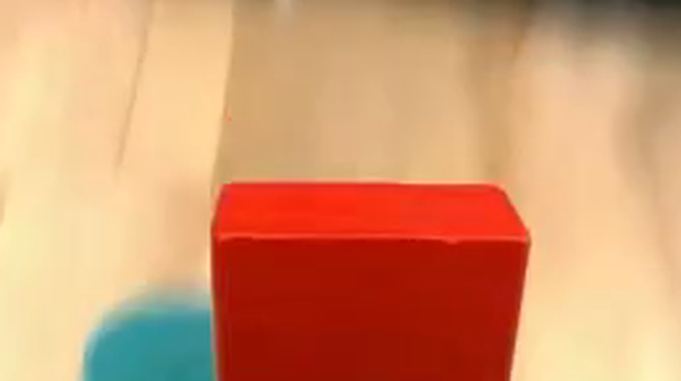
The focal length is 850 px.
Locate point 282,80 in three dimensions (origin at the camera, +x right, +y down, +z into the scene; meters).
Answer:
(-0.034, -0.063, 0.505)

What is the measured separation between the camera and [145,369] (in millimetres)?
297

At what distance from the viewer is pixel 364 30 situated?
0.552m

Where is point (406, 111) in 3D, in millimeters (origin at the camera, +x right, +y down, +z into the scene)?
(38, -45, 513)

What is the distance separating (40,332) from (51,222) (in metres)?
0.062

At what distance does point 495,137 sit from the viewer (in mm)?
517

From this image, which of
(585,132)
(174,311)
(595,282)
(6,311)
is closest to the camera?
(174,311)

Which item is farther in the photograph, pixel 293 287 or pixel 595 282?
pixel 595 282

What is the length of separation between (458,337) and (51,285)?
12.99 inches

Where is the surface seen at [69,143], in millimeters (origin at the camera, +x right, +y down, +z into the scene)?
(-140, -24, 437)

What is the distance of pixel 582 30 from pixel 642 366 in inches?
10.34

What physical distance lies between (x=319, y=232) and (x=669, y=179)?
493mm

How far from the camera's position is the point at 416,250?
0.083 metres

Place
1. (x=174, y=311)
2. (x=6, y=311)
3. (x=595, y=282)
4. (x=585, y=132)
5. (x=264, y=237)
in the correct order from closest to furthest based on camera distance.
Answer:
(x=264, y=237)
(x=174, y=311)
(x=6, y=311)
(x=595, y=282)
(x=585, y=132)

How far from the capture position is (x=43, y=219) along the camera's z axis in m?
0.402

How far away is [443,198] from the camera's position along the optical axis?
0.092 metres

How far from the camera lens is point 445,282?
8.4cm

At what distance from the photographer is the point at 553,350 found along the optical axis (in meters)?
0.427

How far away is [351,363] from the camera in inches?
3.39

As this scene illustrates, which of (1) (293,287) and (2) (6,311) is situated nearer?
(1) (293,287)

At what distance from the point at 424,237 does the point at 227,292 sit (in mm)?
20

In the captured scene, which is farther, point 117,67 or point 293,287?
point 117,67
